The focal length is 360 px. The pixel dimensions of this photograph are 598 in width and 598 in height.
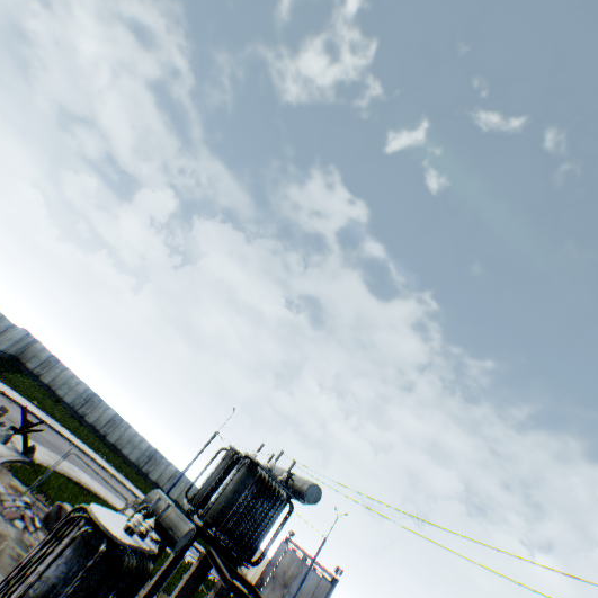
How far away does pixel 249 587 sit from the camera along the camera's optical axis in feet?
42.1

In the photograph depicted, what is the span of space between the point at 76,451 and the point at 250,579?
79.8ft

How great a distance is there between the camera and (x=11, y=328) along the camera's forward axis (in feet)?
122

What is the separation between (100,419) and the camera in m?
48.6

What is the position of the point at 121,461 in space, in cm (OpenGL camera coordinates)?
(-2157, -1950, -4641)

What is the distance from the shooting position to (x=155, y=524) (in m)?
11.4

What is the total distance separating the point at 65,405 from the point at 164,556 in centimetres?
3099

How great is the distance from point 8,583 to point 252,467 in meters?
7.91

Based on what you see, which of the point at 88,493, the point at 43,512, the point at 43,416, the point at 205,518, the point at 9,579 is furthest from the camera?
the point at 43,416

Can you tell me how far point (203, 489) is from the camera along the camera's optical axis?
16.5 metres

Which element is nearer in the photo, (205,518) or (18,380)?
(205,518)

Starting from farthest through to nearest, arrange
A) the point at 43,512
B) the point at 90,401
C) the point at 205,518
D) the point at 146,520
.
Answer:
1. the point at 90,401
2. the point at 43,512
3. the point at 205,518
4. the point at 146,520

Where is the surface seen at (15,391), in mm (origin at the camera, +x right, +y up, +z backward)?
(-24323, -7744, -32730)

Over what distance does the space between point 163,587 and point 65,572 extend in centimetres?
1440

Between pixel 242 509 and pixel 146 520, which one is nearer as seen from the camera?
pixel 146 520

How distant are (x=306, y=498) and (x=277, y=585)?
31126mm

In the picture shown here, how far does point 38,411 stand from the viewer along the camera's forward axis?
3337 cm

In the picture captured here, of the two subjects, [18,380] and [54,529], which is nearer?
[54,529]

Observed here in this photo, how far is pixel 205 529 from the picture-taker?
13.8m

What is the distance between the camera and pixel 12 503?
592 inches

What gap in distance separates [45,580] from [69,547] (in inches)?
24.7

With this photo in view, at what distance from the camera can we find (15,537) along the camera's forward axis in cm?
1312

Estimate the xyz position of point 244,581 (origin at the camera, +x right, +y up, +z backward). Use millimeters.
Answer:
(-1765, -9367, -12810)
